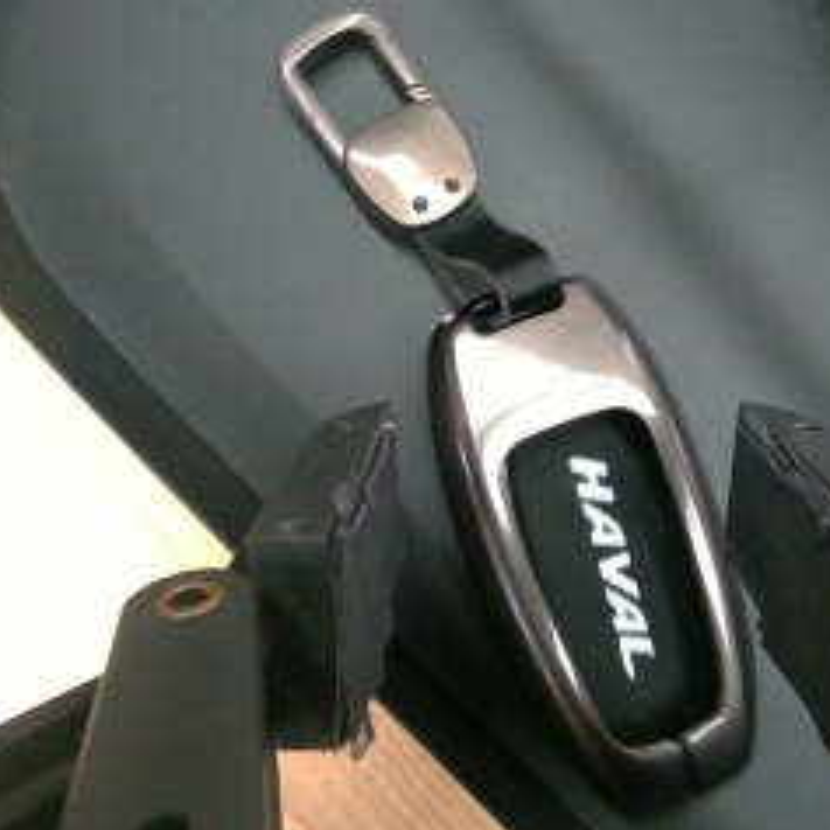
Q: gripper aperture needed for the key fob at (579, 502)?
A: Approx. 33 millimetres.
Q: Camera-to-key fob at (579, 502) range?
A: Approx. 107 millimetres.
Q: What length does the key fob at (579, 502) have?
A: Approx. 69 millimetres.
